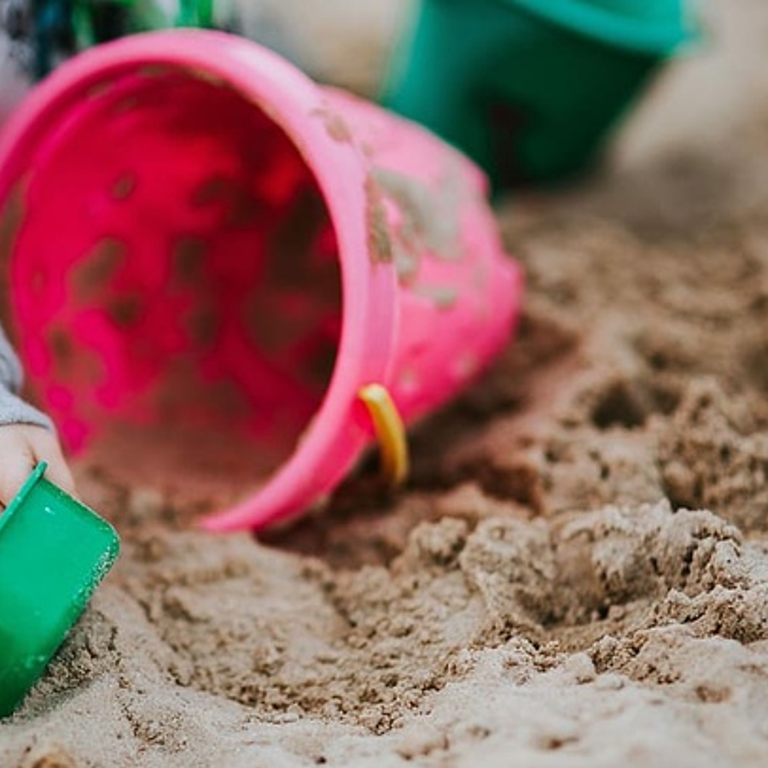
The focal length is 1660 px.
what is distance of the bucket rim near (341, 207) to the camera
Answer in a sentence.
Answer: It's roughly 54.4 cm from the lens.
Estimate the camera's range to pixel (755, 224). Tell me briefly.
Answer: 74.7 cm from the camera.
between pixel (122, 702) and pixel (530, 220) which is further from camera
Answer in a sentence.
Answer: The farther one is pixel (530, 220).
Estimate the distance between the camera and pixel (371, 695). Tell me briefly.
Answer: Looks like 49.8 cm.
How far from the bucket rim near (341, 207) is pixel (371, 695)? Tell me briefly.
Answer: Approximately 15.9 cm.
